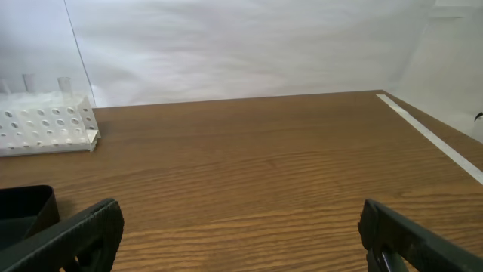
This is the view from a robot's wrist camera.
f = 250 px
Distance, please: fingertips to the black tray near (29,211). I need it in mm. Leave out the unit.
338
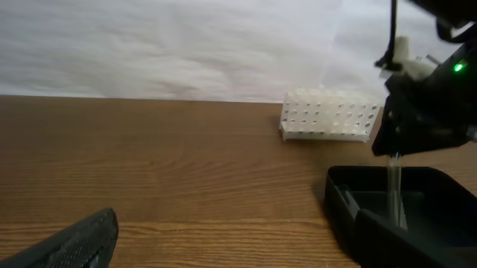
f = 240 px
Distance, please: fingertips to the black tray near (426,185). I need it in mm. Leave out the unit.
395
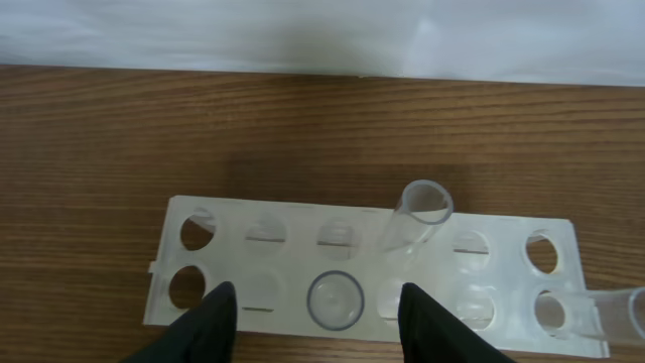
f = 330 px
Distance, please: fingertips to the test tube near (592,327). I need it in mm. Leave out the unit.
113
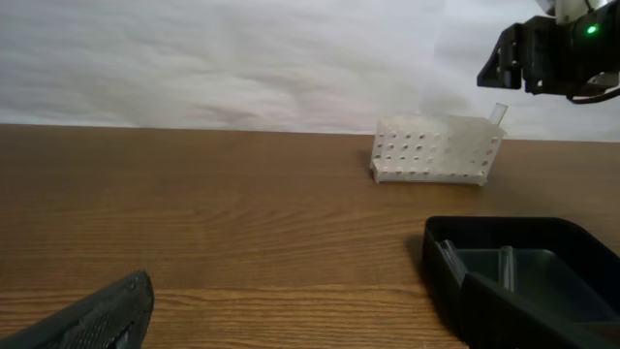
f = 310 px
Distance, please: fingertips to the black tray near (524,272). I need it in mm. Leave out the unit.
351
